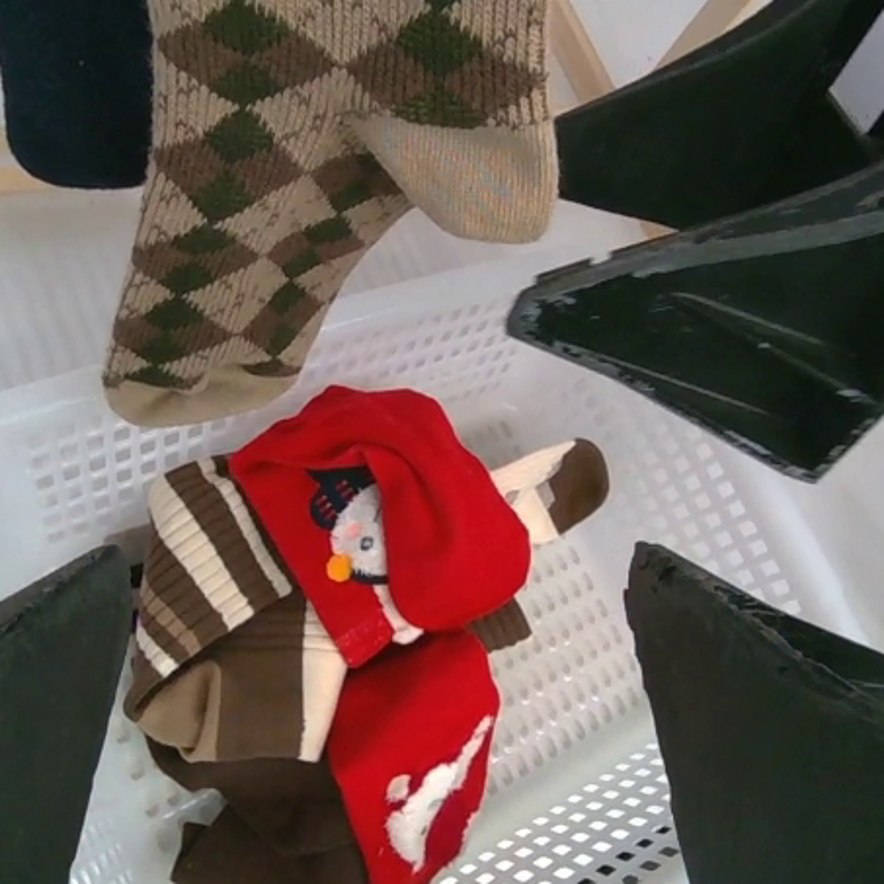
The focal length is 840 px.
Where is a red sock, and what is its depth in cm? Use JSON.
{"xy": [408, 744], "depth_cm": 32.9}
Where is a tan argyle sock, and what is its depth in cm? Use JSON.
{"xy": [350, 108], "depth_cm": 16.9}
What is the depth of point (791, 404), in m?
0.190
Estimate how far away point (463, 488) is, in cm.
35.3
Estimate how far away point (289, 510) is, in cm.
35.0
